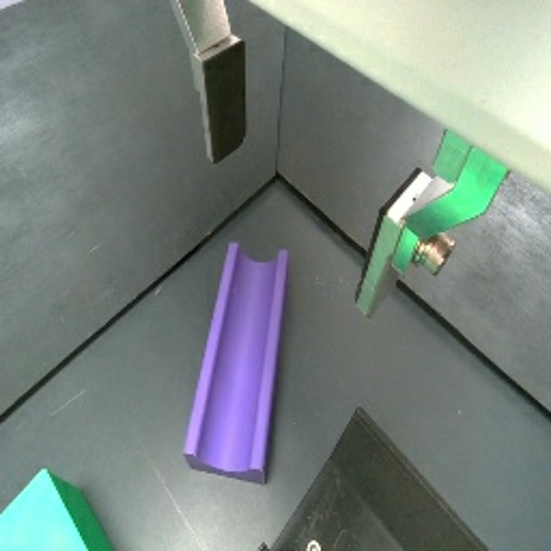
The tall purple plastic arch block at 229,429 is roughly 5 cm across.
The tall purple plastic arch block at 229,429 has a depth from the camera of 26 cm.
